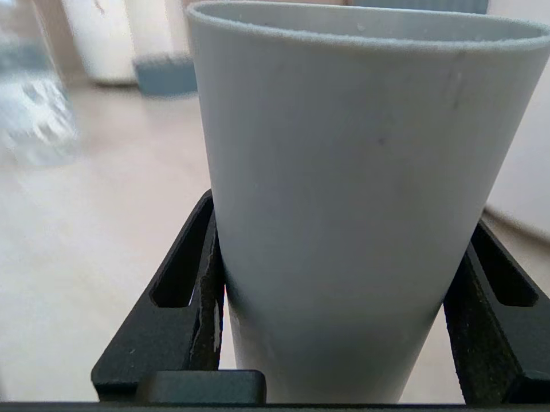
distance from camera to the surface at (507, 107) - 6.2 cm
more distant of the surface at (102, 290) / the cup @ (367, 172) - The surface at (102, 290)
d(the surface at (507, 107), the cup @ (367, 172)) - 2.7 cm
the surface at (517, 350) depth - 7.3 cm
